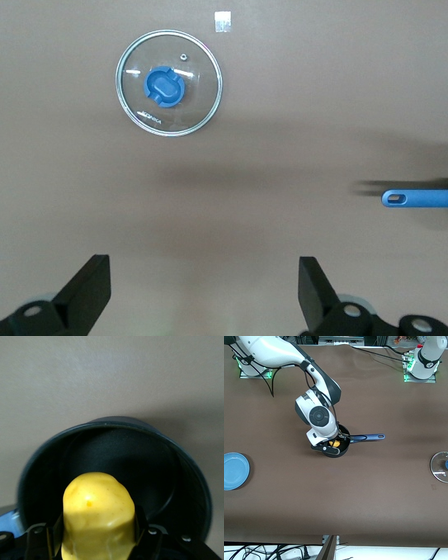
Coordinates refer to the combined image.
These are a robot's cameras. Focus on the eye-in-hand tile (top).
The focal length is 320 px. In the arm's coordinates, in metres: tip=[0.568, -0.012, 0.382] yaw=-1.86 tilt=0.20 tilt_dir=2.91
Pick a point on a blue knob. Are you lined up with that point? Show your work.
Blue knob: at (164, 87)
Where the gripper would land: (216, 112)
Offset right in the picture ≈ -0.075 m
Offset up in the picture ≈ 0.049 m
Picture right, in the arm's axes = (cos(yaw), sin(yaw)) = (cos(-1.86), sin(-1.86)) = (-0.285, -0.958)
Picture up, in the arm's axes = (-sin(yaw), cos(yaw)) = (0.958, -0.285)
Move = offset right * picture right + offset up * picture up = -0.075 * (-0.285, -0.958) + 0.049 * (0.958, -0.285) = (0.068, 0.058) m
Goal = tip + move = (0.568, -0.012) + (0.068, 0.058) = (0.636, 0.046) m
Distance to move = sqrt(0.068^2 + 0.058^2) = 0.089 m
Lined up (within 0.02 m)? 0.089 >= 0.02, so no
